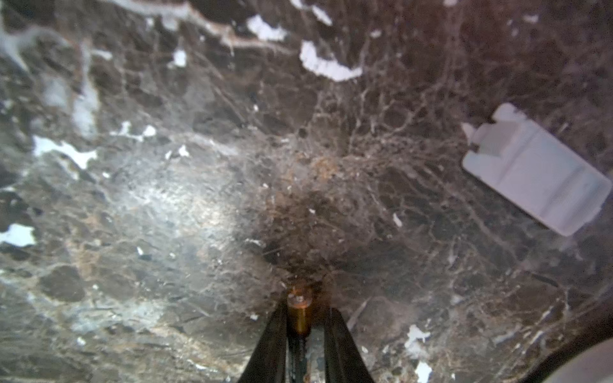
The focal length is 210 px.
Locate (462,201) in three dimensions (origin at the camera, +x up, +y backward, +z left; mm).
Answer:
(-1, -88, -65)

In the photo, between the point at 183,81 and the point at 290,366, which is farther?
the point at 290,366

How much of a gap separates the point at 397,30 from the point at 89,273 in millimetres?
141

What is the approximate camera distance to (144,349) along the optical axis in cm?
9.7

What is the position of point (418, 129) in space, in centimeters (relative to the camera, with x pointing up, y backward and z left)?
(2.4, -7.9, -4.2)

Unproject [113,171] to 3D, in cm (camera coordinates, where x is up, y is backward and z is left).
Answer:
(0.9, -7.6, 6.8)

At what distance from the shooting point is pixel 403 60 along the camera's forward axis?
7.3 cm

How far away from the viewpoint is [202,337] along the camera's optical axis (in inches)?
3.81

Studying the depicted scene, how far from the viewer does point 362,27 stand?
6.9 cm

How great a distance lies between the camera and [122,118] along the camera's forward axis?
72 mm

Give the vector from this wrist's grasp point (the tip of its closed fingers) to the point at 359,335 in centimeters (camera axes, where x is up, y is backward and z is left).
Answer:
(-1.1, -0.8, -2.7)

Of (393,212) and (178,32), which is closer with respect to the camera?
(178,32)

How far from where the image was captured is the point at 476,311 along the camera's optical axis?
4.06 inches

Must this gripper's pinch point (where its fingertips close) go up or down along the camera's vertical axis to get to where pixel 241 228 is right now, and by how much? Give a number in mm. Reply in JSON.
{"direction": "up", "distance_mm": 39}

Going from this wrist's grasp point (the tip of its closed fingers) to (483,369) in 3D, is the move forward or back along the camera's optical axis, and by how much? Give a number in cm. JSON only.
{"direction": "forward", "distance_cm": 1.9}

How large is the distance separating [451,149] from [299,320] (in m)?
0.09

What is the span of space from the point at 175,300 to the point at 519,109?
0.15 meters

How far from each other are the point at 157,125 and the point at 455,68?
0.10 meters

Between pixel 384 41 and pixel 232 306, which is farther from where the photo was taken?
pixel 232 306

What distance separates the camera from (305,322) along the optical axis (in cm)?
8.9

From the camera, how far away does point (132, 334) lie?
0.09 metres

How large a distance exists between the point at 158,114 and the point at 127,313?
0.259ft

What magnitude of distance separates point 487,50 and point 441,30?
18mm

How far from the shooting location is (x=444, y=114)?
78mm

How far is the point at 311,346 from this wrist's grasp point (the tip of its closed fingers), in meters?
0.02
